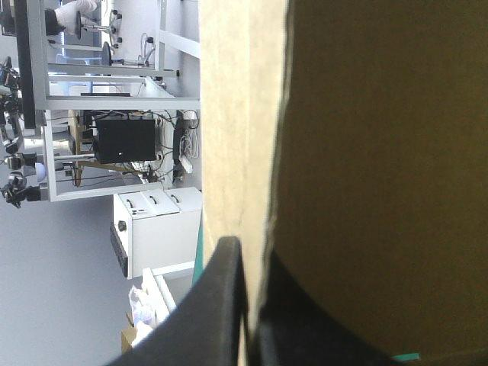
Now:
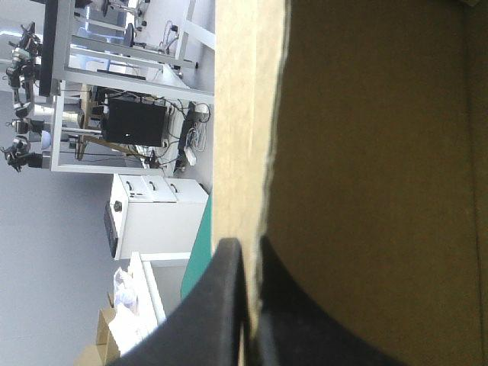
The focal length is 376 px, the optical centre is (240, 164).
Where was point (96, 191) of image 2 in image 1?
[98, 215]
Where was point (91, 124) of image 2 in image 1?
[84, 149]
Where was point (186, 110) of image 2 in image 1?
[174, 119]
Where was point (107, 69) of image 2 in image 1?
[91, 91]
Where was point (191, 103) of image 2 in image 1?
[178, 111]
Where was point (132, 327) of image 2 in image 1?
hidden
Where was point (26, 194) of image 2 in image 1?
[29, 228]
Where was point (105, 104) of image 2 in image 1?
[93, 126]
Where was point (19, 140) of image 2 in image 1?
[14, 176]
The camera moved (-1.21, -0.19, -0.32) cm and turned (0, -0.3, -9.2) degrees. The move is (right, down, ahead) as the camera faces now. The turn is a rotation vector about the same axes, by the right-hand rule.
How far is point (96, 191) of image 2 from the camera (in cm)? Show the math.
Same point in image 1: (98, 215)
Lens distortion: small
Without the rotation = (98, 215) rotated by (0, 0.3, 9.2) degrees = (94, 192)
Disparity in x = 94 - 96 = -2 px, too small to triangulate
Depth by eye: about 389.9 cm
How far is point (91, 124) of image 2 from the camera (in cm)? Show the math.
Same point in image 1: (84, 149)
Lens distortion: small
Without the rotation = (84, 149) rotated by (0, 0.3, 9.2) degrees = (91, 124)
Disparity in x = 91 - 91 = 0 px, too small to triangulate
Depth by eye: about 325.4 cm
